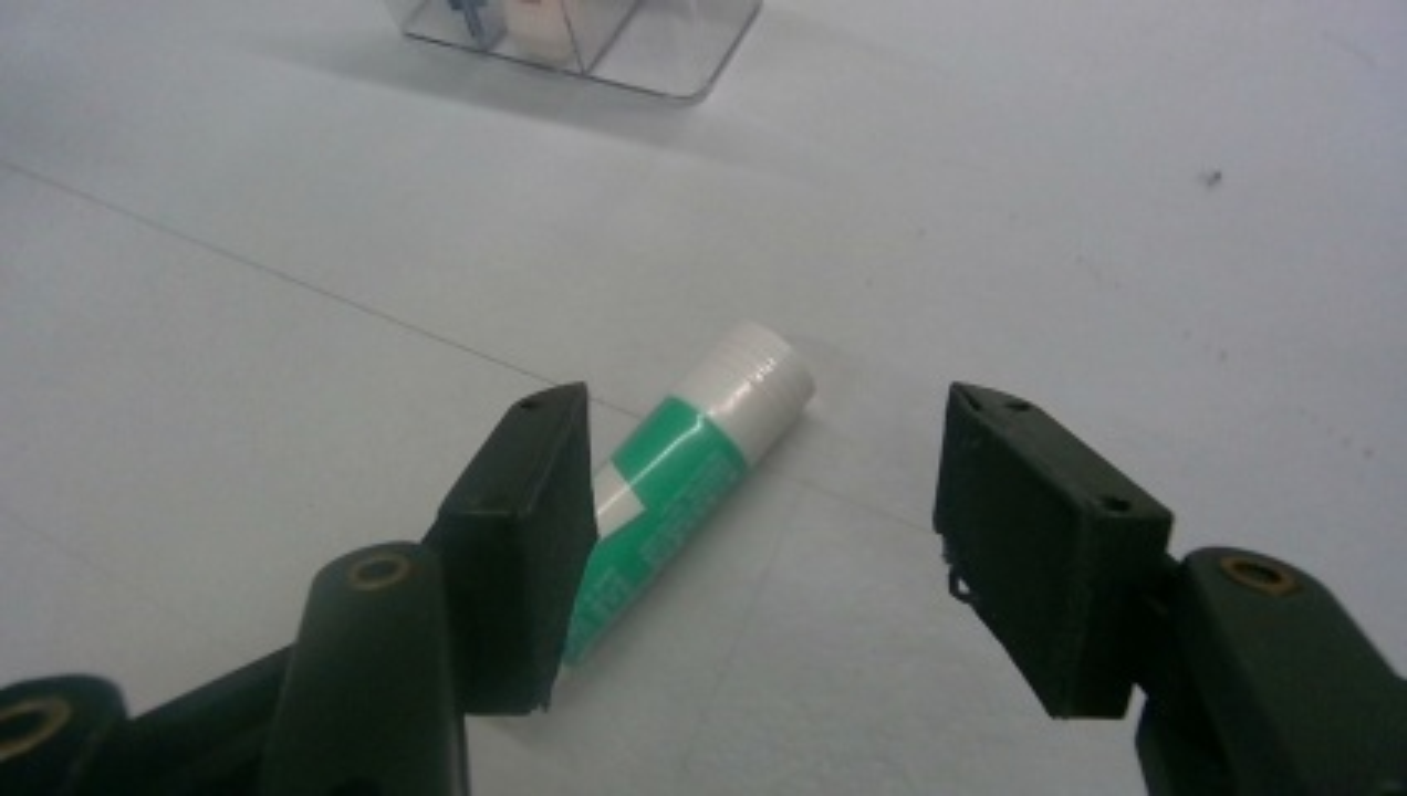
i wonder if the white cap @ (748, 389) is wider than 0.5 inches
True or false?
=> True
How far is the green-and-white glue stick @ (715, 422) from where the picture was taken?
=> About 6.2 inches from the camera.
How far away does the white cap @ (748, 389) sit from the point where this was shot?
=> It's about 6.3 inches away.
